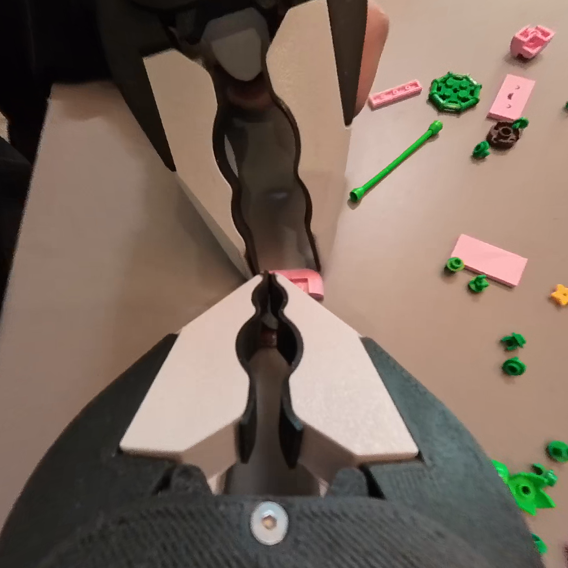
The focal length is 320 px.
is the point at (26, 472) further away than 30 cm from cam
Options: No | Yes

No

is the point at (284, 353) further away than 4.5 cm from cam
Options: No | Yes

Yes

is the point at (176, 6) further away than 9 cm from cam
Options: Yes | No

Yes

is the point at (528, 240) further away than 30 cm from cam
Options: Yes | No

No

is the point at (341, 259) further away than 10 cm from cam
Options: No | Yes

Yes

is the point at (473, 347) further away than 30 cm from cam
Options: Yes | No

No

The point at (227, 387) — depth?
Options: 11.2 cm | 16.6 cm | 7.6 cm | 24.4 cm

7.6 cm

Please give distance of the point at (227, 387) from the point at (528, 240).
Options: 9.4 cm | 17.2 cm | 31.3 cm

17.2 cm

